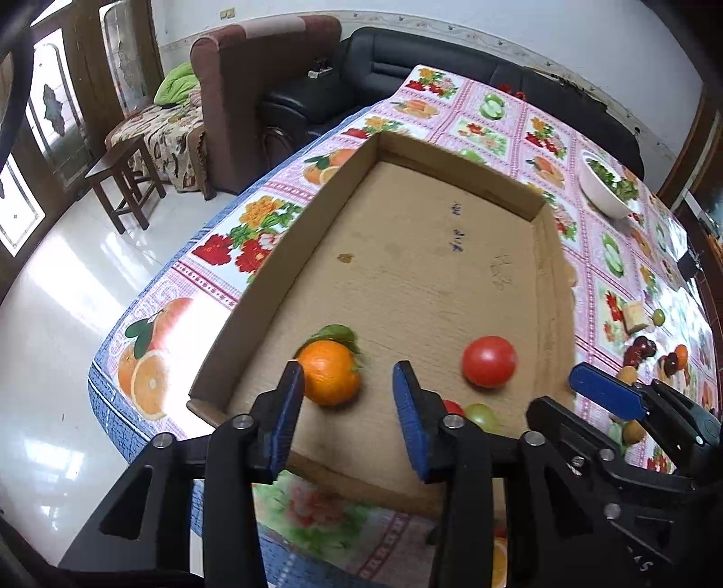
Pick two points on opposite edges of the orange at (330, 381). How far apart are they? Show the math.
True size: about 3.3 cm
Endpoints: (322, 340), (336, 404)
Apparent size = sqrt((336 - 322)^2 + (404 - 340)^2) = 66 px
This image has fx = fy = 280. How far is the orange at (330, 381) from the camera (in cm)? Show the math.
Depth = focal length * true size / apparent size = 280 * 3.3 / 66 = 14.0 cm
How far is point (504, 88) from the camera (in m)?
0.907
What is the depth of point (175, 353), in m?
0.159
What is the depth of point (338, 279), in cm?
19.8
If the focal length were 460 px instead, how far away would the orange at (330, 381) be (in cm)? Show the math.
Depth = focal length * true size / apparent size = 460 * 3.3 / 66 = 23.0 cm
